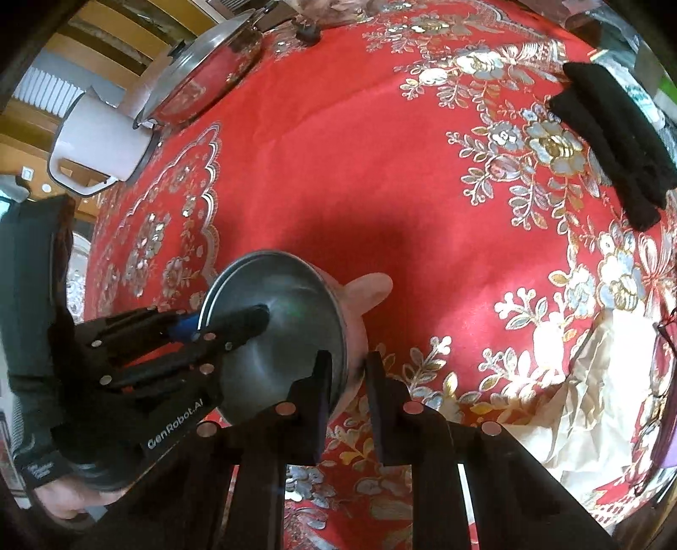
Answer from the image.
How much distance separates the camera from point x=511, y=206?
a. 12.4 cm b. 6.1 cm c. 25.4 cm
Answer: a.
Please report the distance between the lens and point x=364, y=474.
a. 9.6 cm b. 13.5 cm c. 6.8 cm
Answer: b.
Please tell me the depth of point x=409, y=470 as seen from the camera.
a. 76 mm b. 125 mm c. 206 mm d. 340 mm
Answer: b.
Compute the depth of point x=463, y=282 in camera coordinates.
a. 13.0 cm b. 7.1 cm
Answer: a.
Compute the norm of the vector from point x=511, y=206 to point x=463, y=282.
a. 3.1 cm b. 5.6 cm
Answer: b.
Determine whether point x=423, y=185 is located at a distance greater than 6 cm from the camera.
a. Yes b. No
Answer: a.
